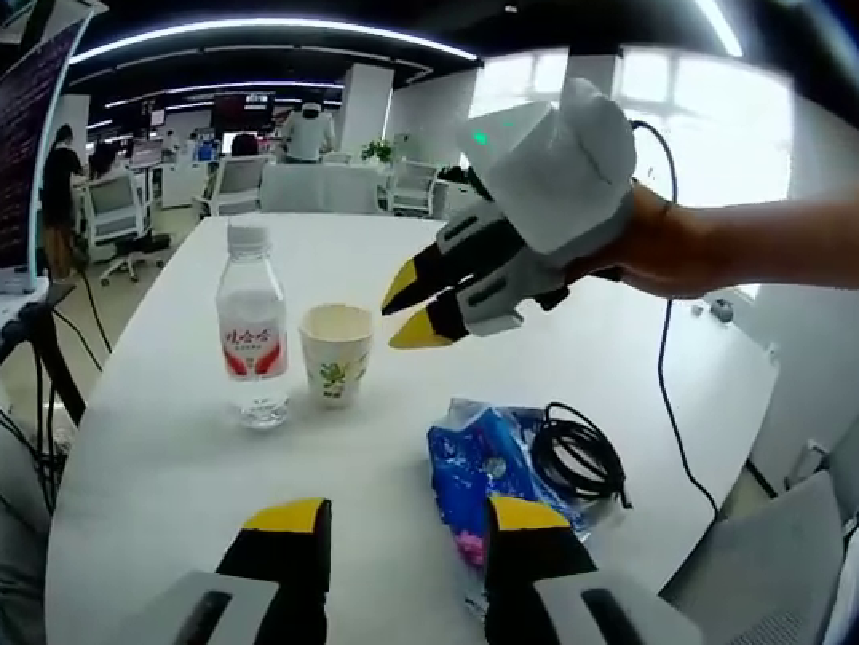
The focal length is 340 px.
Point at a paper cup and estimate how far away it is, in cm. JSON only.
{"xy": [339, 347], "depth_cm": 27.3}
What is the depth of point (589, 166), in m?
0.10
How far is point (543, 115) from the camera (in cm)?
10.2
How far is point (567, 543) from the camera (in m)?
0.08
